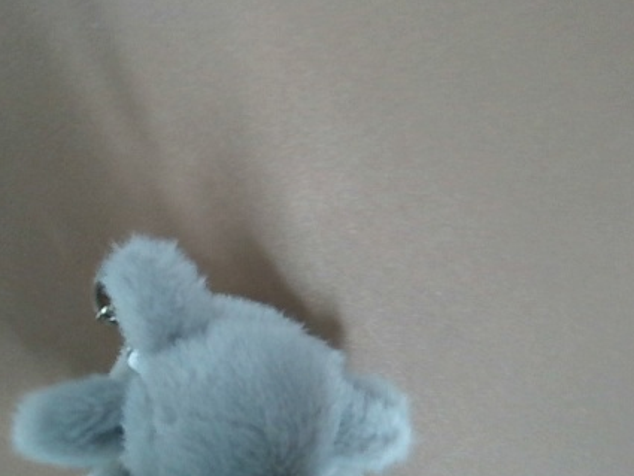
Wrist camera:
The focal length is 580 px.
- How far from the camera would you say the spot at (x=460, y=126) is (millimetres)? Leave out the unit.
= 170
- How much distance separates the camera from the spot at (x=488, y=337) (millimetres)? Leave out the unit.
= 192
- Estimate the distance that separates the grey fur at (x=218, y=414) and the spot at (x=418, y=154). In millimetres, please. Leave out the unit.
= 93
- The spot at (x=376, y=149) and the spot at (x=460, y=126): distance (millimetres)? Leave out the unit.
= 25
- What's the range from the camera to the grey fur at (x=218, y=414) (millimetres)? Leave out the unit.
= 121
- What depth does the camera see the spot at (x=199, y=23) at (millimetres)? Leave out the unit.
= 147
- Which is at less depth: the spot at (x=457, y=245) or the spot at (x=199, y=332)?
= spot at (x=199, y=332)
